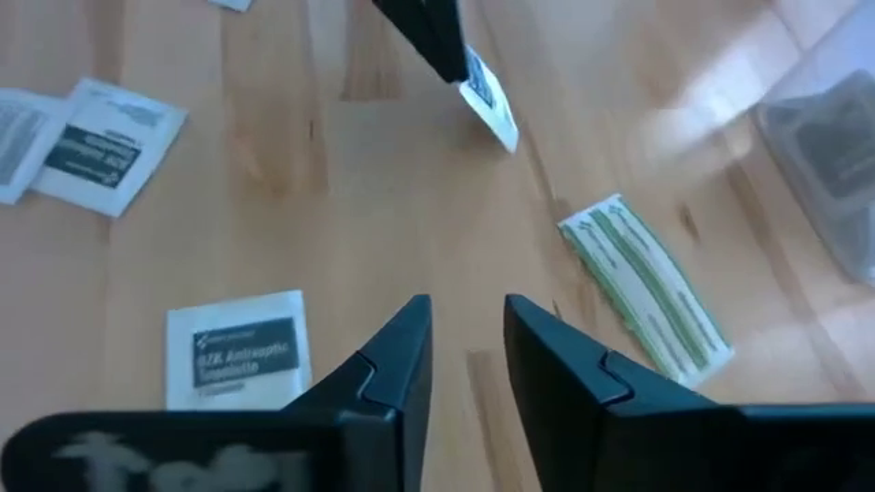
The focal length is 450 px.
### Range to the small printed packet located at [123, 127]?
Seen from the camera, the small printed packet located at [123, 127] lies at a depth of 19.0 centimeters.

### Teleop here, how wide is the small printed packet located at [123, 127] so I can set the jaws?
To fit around the small printed packet located at [123, 127], the fingers should spread 4.2 centimeters.

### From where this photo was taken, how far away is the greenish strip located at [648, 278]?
The camera sees the greenish strip located at [648, 278] at a depth of 20.3 centimeters.

